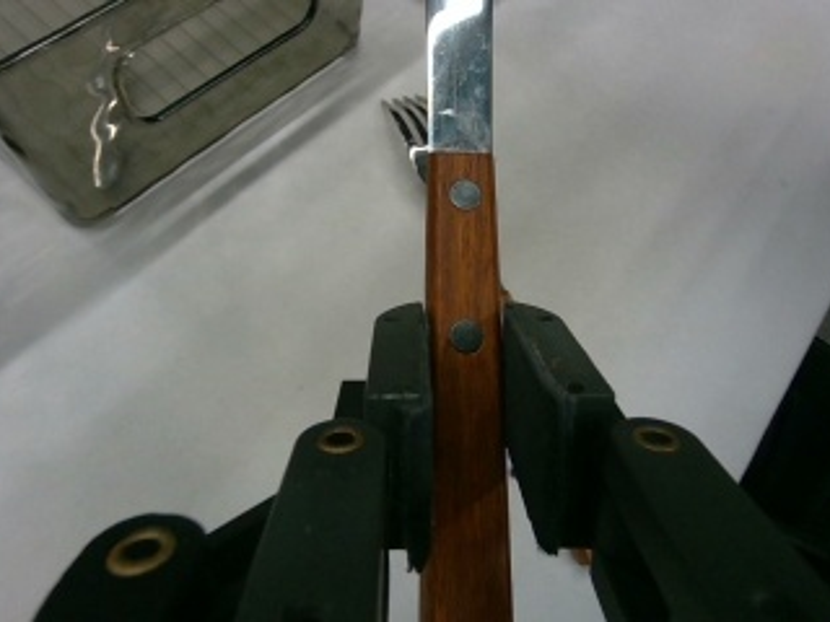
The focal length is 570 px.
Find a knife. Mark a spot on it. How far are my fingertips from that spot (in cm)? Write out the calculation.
Where the fingertips would meet: at (465, 349), depth: about 11.4 cm
Knife: at (465, 299), depth: about 8.9 cm
Forward = object depth - fingertip depth = 8.9 - 11.4 = -2.5 cm
Right of the fingertips: about -0.2 cm
Down from the fingertips: about -0.9 cm
Distance = sqrt(forward^2 + right^2 + down^2) = sqrt((-2.5)^2 + (-0.2)^2 + (-0.9)^2) = 2.7 cm
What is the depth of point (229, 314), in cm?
20.2
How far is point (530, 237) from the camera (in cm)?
23.5
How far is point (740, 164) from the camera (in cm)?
27.2
